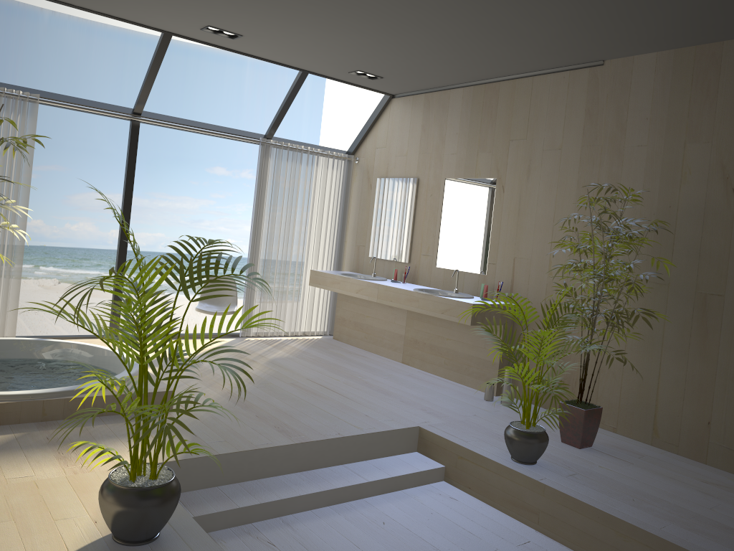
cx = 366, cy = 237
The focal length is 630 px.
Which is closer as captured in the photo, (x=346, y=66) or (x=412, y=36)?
(x=412, y=36)

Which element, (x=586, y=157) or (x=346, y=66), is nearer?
(x=586, y=157)

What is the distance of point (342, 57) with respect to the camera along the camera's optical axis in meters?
5.57

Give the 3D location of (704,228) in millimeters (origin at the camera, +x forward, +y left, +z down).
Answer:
(4192, -2233, -59)

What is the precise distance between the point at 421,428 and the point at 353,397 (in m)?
0.74

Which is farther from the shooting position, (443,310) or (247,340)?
(247,340)

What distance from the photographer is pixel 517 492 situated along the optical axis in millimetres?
3574

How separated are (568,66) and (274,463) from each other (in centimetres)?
374

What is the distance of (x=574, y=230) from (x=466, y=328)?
1296 mm

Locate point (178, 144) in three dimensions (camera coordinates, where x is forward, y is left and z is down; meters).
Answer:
(16.15, 4.81, -2.36)

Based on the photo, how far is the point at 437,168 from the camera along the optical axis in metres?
6.26

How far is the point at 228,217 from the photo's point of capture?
1671 cm

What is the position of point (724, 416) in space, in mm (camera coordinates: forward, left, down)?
(4009, -2258, 1130)

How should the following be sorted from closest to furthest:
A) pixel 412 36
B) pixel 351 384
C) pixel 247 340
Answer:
pixel 412 36 < pixel 351 384 < pixel 247 340

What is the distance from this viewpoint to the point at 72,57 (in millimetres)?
14878

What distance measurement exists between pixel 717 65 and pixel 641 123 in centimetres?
60

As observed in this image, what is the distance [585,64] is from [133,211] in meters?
13.2

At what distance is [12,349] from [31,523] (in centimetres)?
275

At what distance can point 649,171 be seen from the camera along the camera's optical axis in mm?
4527

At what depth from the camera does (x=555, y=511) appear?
3373 mm

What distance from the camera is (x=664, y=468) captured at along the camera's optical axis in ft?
12.8

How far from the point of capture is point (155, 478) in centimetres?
242

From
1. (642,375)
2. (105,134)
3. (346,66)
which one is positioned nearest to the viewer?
(642,375)
